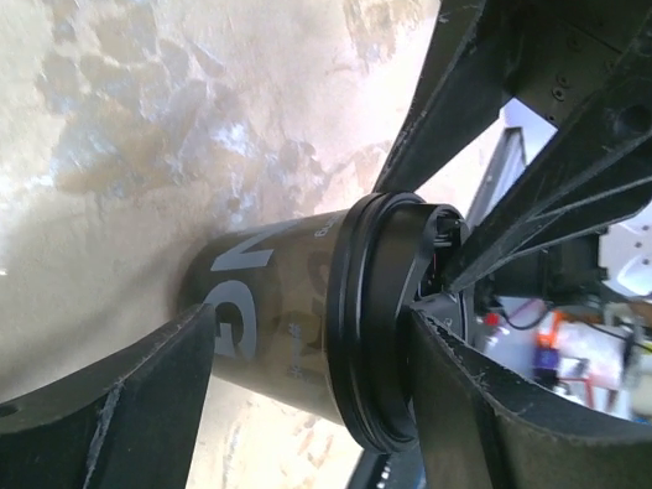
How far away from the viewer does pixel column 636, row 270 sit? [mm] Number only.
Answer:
447
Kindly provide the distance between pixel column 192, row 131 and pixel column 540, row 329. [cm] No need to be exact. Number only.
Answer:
87
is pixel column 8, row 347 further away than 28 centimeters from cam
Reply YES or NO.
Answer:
NO
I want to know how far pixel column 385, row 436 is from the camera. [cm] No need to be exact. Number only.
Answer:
15
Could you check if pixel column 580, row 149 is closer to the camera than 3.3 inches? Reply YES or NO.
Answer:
NO
